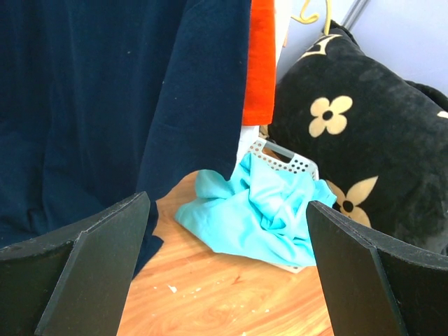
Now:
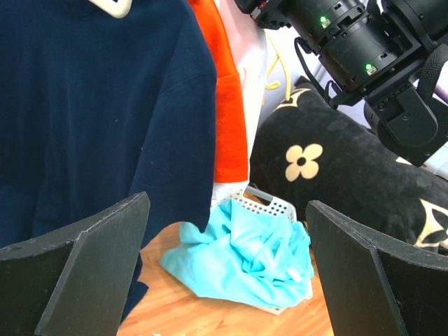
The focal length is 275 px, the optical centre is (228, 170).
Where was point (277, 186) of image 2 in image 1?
[299, 143]
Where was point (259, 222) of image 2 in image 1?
[280, 179]
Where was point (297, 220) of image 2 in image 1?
[320, 178]
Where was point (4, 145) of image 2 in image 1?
[5, 87]
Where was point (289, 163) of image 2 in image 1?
[313, 117]
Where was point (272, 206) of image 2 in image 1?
[293, 164]
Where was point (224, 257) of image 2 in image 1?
[242, 213]
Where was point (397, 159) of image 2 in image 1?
[439, 114]
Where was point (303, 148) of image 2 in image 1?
[330, 101]
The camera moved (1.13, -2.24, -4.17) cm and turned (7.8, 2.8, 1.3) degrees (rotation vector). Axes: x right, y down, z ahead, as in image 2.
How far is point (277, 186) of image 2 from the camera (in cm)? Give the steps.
Match in image 1: (299, 143)
Lens distortion: small
Without the rotation = (299, 143) rotated by (-7.8, -2.8, -1.3) degrees = (284, 179)
Shift in x = 284 - 277 = 7 px, too small to triangulate
Depth ≈ 76.5 cm
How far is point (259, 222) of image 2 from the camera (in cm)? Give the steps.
Match in image 1: (280, 179)
Lens distortion: small
Without the rotation = (280, 179) rotated by (-7.8, -2.8, -1.3) degrees = (267, 216)
Shift in x = 267 - 259 = 8 px, too small to triangulate
Depth ≈ 56.5 cm
